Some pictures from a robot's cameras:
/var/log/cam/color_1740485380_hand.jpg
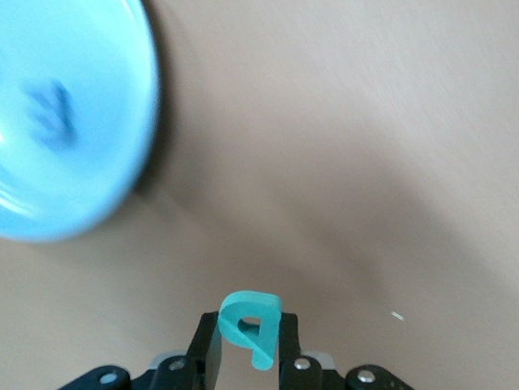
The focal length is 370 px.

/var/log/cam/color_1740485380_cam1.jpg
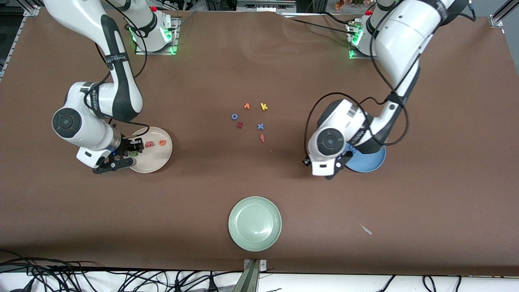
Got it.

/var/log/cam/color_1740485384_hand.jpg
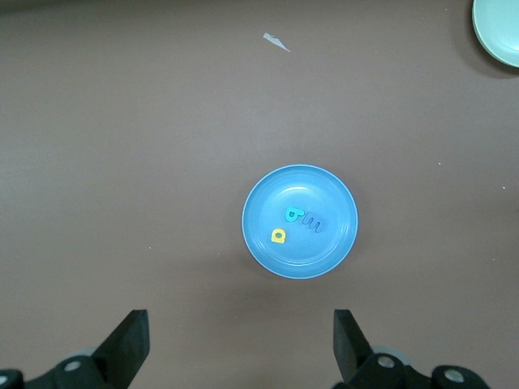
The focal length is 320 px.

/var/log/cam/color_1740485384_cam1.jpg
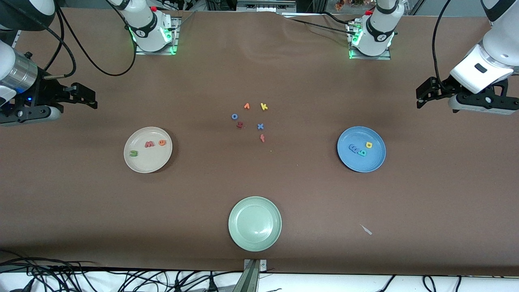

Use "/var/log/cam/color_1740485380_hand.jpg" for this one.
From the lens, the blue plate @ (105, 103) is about 225 mm away.
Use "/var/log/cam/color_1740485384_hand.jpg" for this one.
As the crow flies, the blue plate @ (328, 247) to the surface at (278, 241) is 88 mm.
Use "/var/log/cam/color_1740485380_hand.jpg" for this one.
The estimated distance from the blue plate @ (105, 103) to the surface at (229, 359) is 182 mm.
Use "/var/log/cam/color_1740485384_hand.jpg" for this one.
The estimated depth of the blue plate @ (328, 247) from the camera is 550 mm.
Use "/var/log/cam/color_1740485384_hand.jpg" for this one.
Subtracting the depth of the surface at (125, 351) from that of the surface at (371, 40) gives 419 mm.
